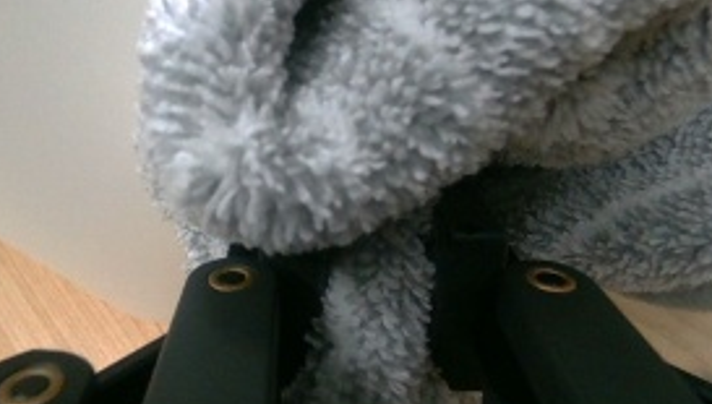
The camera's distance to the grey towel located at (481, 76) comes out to seven centimetres.
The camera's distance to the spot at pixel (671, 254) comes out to ten centimetres.
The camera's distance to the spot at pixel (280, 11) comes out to seven centimetres.
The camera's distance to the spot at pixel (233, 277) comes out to eight centimetres.
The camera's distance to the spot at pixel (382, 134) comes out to seven centimetres.
